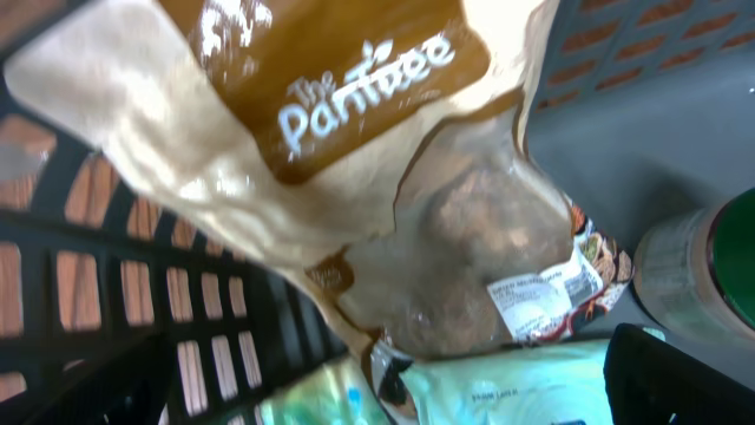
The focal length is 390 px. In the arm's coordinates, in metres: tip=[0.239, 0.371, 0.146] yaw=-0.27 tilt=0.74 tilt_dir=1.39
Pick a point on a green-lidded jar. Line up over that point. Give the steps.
Green-lidded jar: pixel (696, 252)
Spot straight below the gripper: (390, 336)
Offset right in the image ≈ 0.132 m
Offset up in the image ≈ 0.037 m
Image right, in the arm's axes = (cos(yaw), sin(yaw)) = (cos(-0.27), sin(-0.27)) = (0.964, -0.267)
Image up, in the arm's axes = (-sin(yaw), cos(yaw)) = (0.267, 0.964)
Move = offset right * image right + offset up * image up = 0.132 * (0.964, -0.267) + 0.037 * (0.267, 0.964) = (0.137, 0.000) m
New position = tip + move = (0.239, 0.371) + (0.137, 0.000) = (0.376, 0.371) m
Length of the move = sqrt(0.137^2 + 0.000^2) = 0.137 m
Lined up to begin with (within 0.02 m)? 0.137 >= 0.02, so no
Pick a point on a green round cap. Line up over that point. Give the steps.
Green round cap: pixel (735, 230)
Spot straight below the gripper: (390, 336)
Offset right in the image ≈ 0.136 m
Offset up in the image ≈ 0.043 m
Image right, in the arm's axes = (cos(yaw), sin(yaw)) = (cos(-0.27), sin(-0.27)) = (0.964, -0.267)
Image up, in the arm's axes = (-sin(yaw), cos(yaw)) = (0.267, 0.964)
Move = offset right * image right + offset up * image up = 0.136 * (0.964, -0.267) + 0.043 * (0.267, 0.964) = (0.143, 0.005) m
New position = tip + move = (0.239, 0.371) + (0.143, 0.005) = (0.382, 0.376) m
Length of the move = sqrt(0.143^2 + 0.005^2) = 0.143 m
Lined up to begin with (within 0.02 m)? 0.143 >= 0.02, so no
